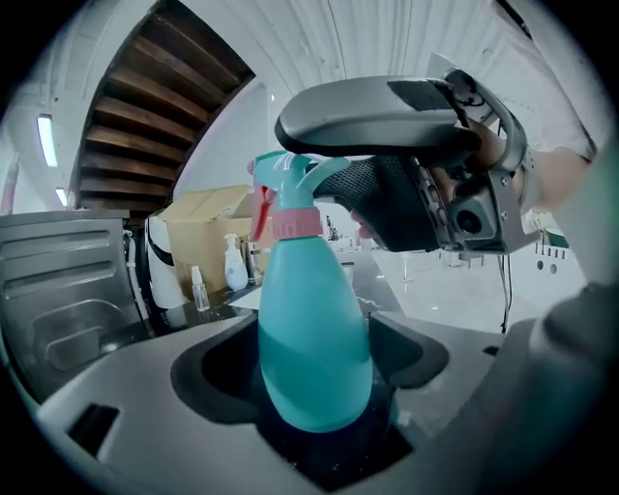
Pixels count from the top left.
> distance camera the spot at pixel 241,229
The camera is 20.3 in from the spot at pixel 241,229.
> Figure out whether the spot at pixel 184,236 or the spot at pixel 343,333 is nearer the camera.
That's the spot at pixel 343,333.
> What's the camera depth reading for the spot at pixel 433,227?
The camera is 3.8 in from the spot at pixel 433,227.
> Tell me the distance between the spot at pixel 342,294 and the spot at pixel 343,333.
Around 0.7 in, point to point.
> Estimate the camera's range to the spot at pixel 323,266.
Approximately 2.8 in.
